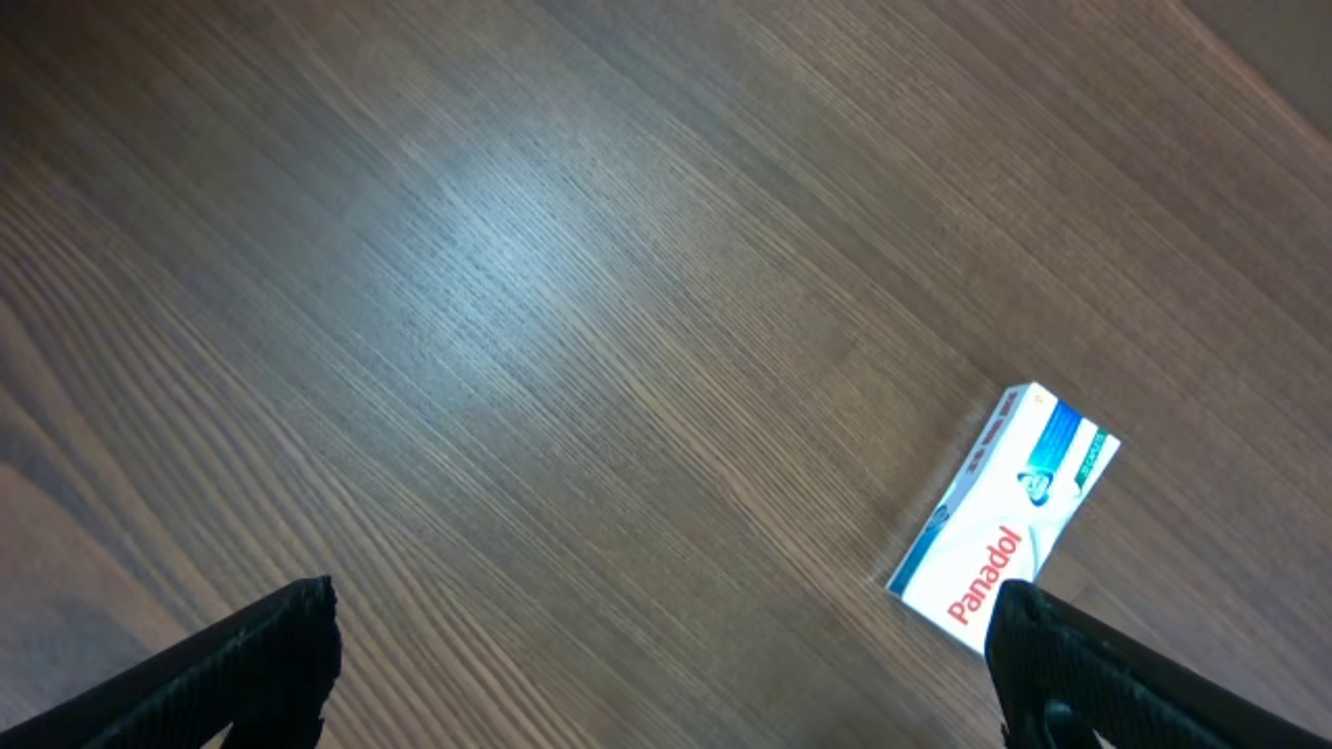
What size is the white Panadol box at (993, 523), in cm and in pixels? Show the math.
Physical size ≈ 11.8 cm
Opposite edges: (932, 620), (1068, 408)
Size in the image = √((1068 - 932)² + (620 - 408)²) = 252 px
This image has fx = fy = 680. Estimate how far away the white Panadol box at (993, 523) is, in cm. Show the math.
Depth = focal length × physical size / size in the image = 680 × 11.8 / 252 = 31.8 cm
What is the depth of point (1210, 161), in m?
0.371
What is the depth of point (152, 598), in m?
0.297
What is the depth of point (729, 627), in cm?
31.4
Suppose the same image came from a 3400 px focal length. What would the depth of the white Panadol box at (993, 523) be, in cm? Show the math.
Depth = focal length × physical size / size in the image = 3400 × 11.8 / 252 = 159.2 cm
